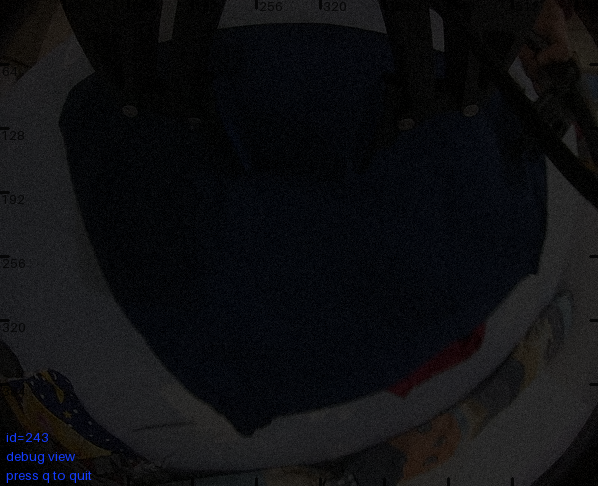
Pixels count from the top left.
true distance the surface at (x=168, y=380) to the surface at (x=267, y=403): 102 millimeters
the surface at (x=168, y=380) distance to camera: 163 millimeters
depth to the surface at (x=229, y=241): 131 millimeters
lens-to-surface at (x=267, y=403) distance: 164 millimeters
